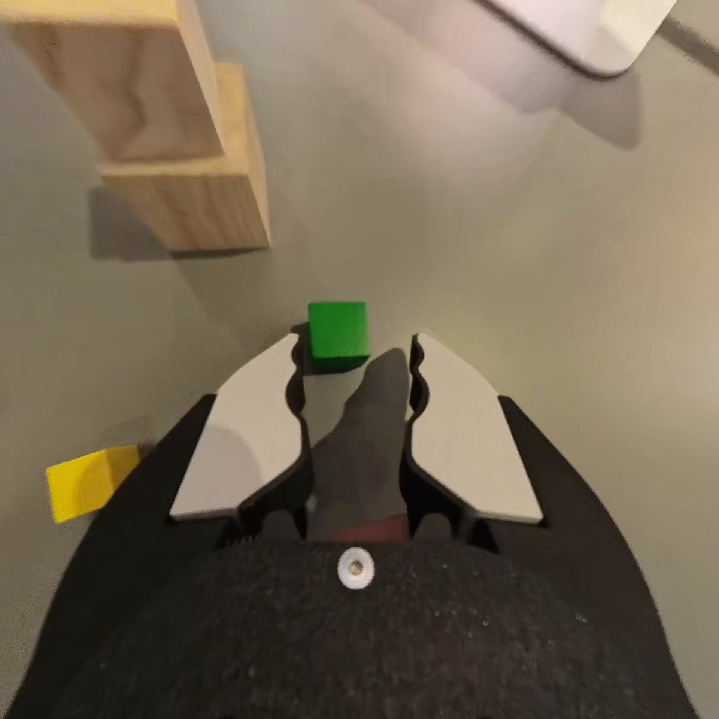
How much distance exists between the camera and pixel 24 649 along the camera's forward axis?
4.54 inches

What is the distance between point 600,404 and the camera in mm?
164

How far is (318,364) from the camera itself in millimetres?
138

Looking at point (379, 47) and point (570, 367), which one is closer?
point (570, 367)

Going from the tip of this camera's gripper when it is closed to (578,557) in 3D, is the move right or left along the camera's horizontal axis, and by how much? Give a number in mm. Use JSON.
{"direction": "right", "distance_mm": 40}

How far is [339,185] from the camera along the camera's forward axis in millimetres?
170

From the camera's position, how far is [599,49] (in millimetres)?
210

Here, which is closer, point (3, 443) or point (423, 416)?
point (423, 416)

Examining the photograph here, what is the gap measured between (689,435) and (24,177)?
371 mm

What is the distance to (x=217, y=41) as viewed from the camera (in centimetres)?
17.8

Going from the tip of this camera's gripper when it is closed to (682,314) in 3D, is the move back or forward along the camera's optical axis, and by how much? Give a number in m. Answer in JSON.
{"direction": "forward", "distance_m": 0.038}

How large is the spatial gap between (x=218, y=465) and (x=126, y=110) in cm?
10.6

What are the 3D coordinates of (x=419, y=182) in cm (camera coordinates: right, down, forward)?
(3.5, -10.4, 17.7)

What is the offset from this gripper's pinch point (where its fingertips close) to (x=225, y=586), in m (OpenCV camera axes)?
(-0.020, 0.045, -0.096)

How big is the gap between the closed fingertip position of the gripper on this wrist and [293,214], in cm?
8.0

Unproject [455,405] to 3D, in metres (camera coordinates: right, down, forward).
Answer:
(0.028, 0.013, 0.088)

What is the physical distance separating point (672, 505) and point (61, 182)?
1.157 feet

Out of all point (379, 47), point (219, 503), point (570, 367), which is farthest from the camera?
point (379, 47)

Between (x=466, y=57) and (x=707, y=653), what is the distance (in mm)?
359

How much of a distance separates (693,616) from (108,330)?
0.314 metres

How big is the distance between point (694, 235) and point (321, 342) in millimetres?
251

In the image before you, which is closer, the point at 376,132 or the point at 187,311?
the point at 187,311

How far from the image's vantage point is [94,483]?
0.111m

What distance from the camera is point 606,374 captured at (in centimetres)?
16.8

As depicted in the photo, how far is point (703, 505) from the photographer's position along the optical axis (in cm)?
16.0

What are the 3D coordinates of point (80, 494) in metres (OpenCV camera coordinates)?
(-0.101, 0.049, 0.109)

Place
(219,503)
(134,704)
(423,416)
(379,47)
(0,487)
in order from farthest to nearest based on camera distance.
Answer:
(379,47) > (0,487) > (423,416) > (219,503) > (134,704)
